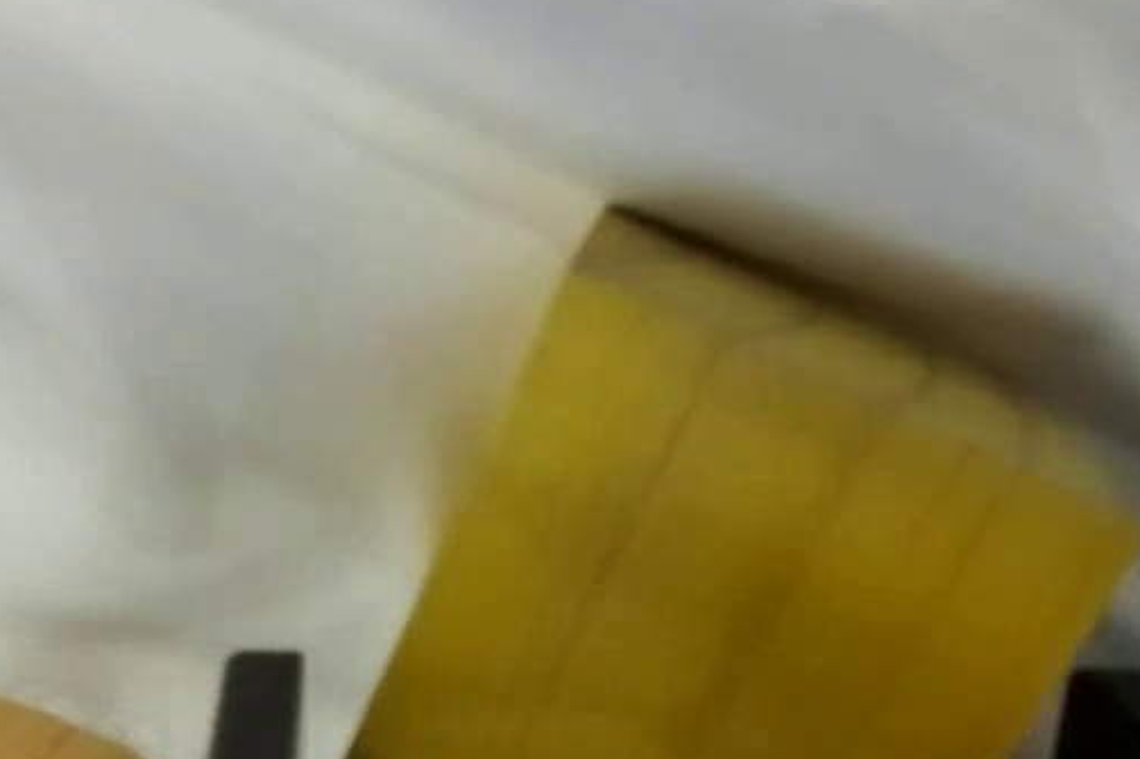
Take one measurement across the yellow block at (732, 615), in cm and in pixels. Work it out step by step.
Physical span ≈ 5.0 cm
Opposite edges: (459, 478), (1012, 755)
Apparent span = √((1012 - 459)² + (755 - 478)²) = 618 px
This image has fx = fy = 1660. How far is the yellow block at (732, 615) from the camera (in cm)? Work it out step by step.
Distance = focal length · physical span / apparent span = 1660 · 5.0 / 618 = 13.4 cm
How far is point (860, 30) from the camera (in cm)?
15.8
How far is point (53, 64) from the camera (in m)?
0.175
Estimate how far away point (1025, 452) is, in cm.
13.2
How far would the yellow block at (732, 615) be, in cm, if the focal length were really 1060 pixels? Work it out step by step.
Distance = focal length · physical span / apparent span = 1060 · 5.0 / 618 = 8.6 cm
